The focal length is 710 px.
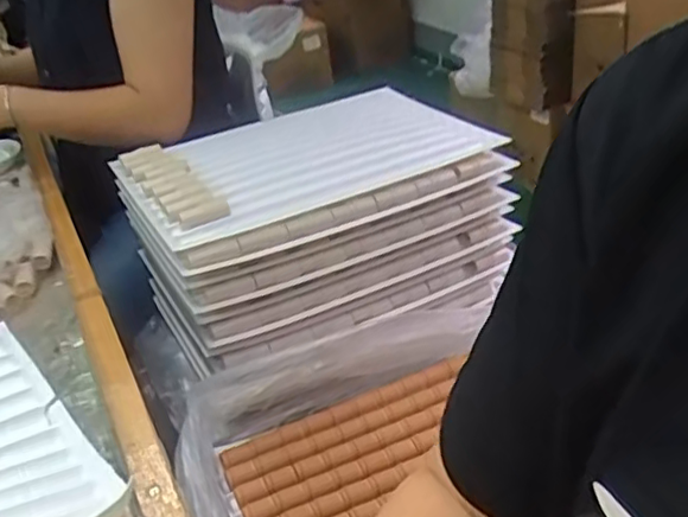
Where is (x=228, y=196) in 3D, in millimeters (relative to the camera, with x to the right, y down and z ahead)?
(-137, -74, 847)

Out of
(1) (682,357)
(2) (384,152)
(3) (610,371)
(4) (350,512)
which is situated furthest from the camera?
(2) (384,152)

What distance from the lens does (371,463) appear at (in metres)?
0.797

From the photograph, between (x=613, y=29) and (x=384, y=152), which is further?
(x=613, y=29)

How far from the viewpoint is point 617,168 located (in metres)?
0.231

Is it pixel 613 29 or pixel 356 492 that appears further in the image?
pixel 613 29

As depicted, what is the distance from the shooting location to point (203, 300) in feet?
2.607

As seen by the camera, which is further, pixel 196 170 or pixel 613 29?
pixel 613 29

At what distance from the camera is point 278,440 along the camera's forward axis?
0.842 meters

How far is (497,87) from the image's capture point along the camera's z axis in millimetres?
2319

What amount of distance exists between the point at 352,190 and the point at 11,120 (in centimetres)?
51.6

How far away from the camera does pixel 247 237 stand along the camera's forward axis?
2.587 feet

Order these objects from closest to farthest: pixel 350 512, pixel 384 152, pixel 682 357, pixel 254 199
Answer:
1. pixel 682 357
2. pixel 350 512
3. pixel 254 199
4. pixel 384 152

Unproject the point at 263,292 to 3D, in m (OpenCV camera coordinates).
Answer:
(-0.092, 0.039, 0.823)

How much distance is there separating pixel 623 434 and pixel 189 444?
587 mm

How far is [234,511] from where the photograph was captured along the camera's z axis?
0.773 meters

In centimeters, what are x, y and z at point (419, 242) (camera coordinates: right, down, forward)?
(9.5, -2.0, 90.6)

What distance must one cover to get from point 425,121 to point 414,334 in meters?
0.307

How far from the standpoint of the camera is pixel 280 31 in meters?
1.805

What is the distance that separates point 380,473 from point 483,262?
341 mm

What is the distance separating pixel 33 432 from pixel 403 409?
0.461 metres

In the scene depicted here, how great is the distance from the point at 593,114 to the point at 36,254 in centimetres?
72.4

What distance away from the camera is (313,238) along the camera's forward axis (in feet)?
2.718
